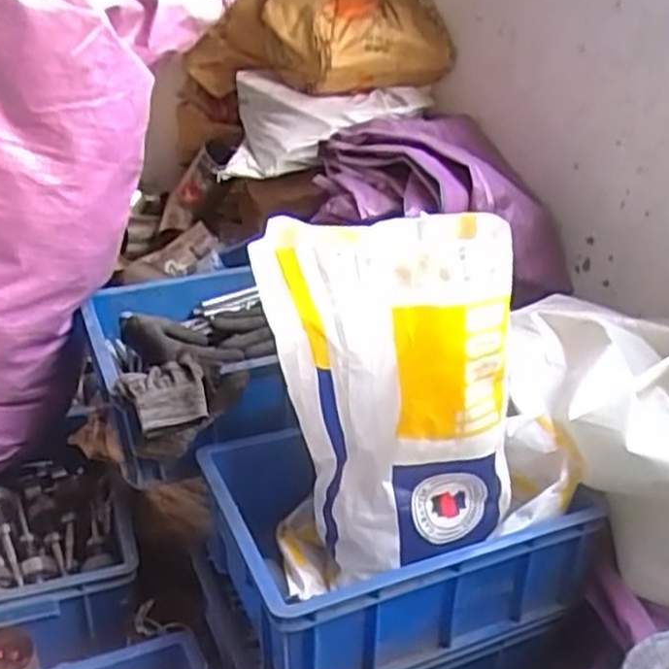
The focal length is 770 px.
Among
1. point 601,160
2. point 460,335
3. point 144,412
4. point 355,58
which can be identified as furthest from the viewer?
point 355,58

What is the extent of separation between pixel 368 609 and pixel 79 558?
1.513 feet

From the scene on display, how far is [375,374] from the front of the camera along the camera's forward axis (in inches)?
29.99

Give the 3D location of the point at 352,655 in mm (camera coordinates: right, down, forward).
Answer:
(18, 324, 758)

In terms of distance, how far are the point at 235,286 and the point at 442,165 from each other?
1.110 feet

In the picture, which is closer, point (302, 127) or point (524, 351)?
point (524, 351)

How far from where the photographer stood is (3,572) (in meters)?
0.970

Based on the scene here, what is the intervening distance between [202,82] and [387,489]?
1.030 meters

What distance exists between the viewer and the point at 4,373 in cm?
96.4

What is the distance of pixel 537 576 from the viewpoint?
0.809 meters

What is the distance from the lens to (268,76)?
4.814 ft

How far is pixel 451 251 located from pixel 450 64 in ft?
2.672

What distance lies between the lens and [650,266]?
3.753ft

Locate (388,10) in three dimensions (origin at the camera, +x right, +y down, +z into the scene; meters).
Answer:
(0.092, -0.535, 1.318)

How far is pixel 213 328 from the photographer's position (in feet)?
3.438

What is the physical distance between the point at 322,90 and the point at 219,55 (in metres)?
0.240

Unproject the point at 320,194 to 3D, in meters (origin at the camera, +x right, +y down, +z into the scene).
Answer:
(-0.020, -0.219, 1.238)

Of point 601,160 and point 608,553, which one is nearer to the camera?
point 608,553

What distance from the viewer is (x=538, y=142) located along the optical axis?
1.343 meters

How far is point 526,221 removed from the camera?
1.158 meters

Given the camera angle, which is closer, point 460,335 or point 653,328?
point 460,335

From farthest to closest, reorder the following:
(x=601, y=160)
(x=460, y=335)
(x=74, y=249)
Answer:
(x=601, y=160) → (x=74, y=249) → (x=460, y=335)

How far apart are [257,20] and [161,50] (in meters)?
0.526
